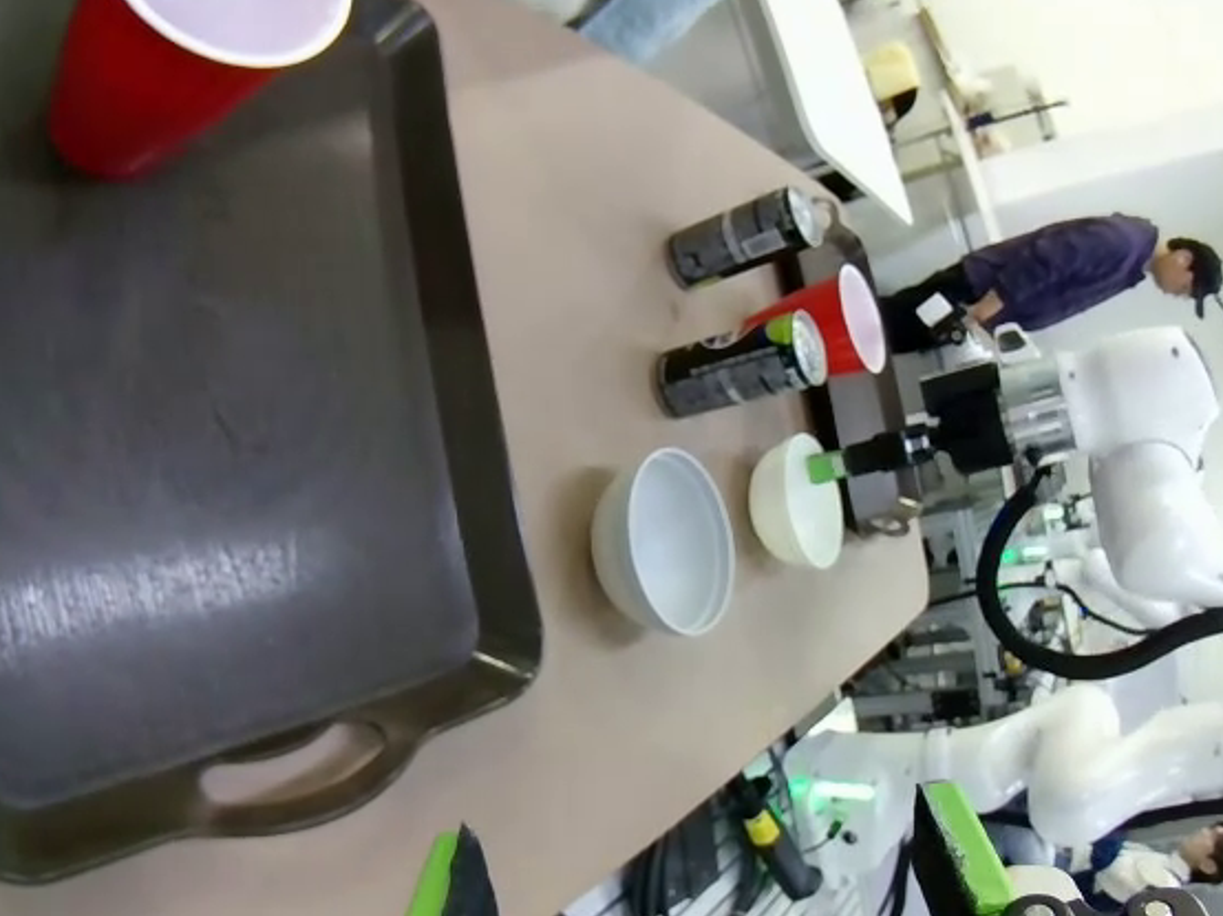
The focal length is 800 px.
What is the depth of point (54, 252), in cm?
22.0
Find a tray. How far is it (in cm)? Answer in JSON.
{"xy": [243, 539], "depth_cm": 28.3}
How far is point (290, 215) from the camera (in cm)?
31.9
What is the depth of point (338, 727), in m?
0.30
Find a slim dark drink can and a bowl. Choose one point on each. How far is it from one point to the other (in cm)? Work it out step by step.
Slim dark drink can: at (780, 356), depth ≈ 51.4 cm
Bowl: at (661, 533), depth ≈ 51.7 cm
Gap across the image ≈ 13.9 cm
Depth gap = 51.7 - 51.4 = 0.3 cm
Distance = sqrt(gap across the image^2 + depth gap^2) = sqrt(13.9^2 + 0.3^2) = 13.9 cm
